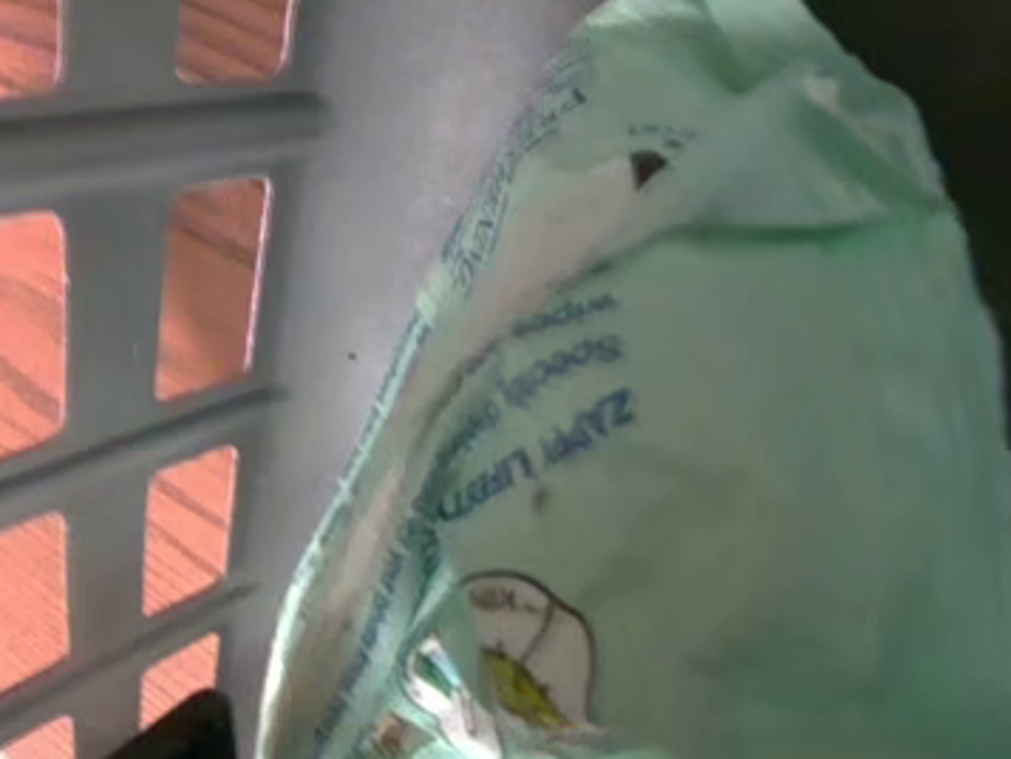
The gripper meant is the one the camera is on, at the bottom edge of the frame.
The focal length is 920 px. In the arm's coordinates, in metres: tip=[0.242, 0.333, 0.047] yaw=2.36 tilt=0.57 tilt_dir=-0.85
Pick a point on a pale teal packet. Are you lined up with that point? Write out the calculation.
Pale teal packet: pixel (655, 658)
Spot straight below the gripper: (492, 743)
Error right in the image: about 0.022 m
Error up in the image: about 0.030 m
Image right, in the arm's axes = (cos(yaw), sin(yaw)) = (cos(2.36), sin(2.36)) = (-0.710, 0.704)
Image up, in the arm's axes = (-sin(yaw), cos(yaw)) = (-0.704, -0.710)
Move = error right * image right + error up * image up = 0.022 * (-0.710, 0.704) + 0.030 * (-0.704, -0.710) = (-0.037, -0.006) m
New position = tip + move = (0.242, 0.333) + (-0.037, -0.006) = (0.205, 0.327) m
Length of the move = sqrt((-0.037)^2 + (-0.006)^2) = 0.037 m
Lined up (within 0.02 m)? 0.037 >= 0.02, so no
